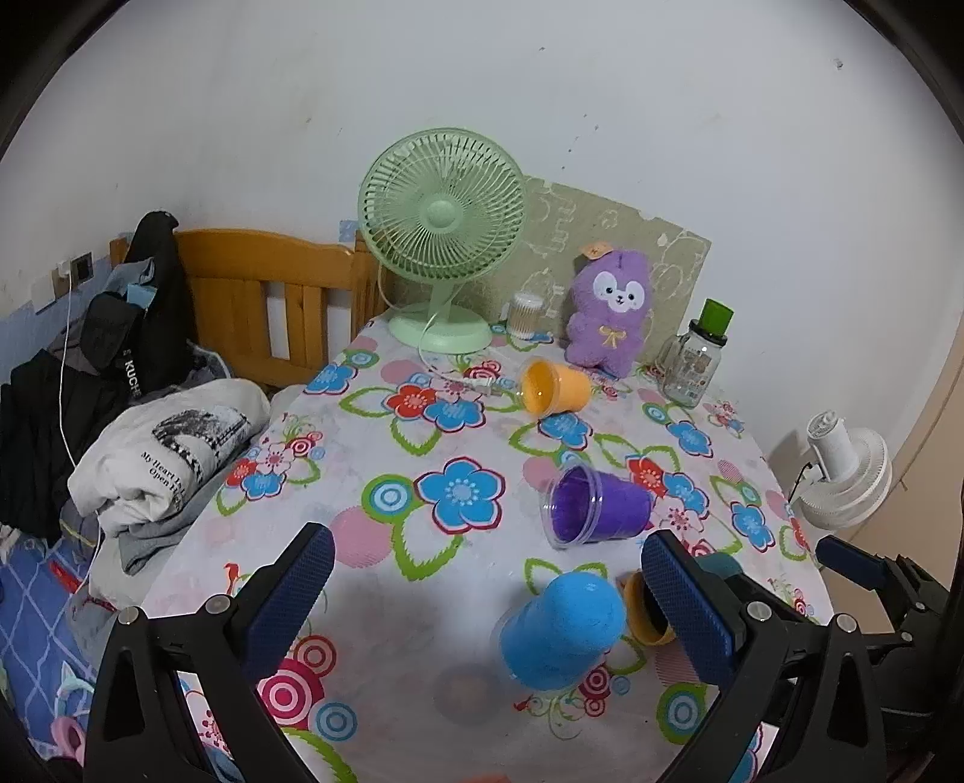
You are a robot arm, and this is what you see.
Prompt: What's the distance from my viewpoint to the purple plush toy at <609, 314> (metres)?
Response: It's about 0.561 metres away.

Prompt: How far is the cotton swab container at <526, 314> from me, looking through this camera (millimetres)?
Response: I'd estimate 632 millimetres.

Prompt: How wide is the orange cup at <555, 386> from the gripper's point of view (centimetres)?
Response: The orange cup at <555, 386>: about 6.3 centimetres.

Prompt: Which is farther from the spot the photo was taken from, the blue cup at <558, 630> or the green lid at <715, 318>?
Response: That would be the green lid.

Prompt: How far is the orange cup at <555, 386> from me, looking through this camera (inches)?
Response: 16.6 inches, roughly.

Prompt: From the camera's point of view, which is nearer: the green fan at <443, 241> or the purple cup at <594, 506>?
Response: The purple cup is nearer the lens.

